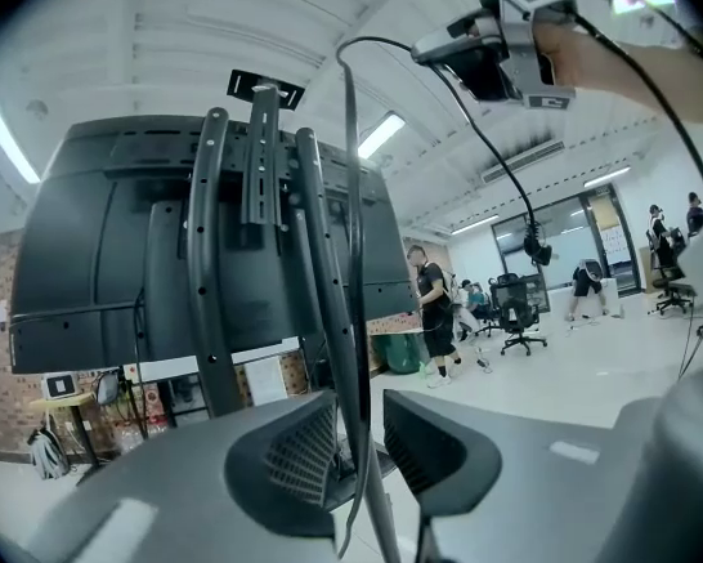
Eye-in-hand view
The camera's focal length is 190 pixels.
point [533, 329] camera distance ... 240.1 cm
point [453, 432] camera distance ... 5.1 cm
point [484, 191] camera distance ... 286.8 cm
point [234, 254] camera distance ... 34.9 cm
